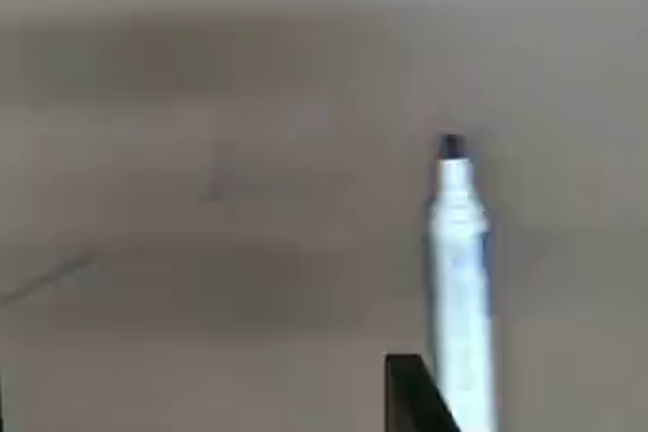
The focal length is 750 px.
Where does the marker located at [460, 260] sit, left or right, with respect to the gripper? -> right
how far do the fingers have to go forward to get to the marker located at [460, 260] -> 7.9 centimetres
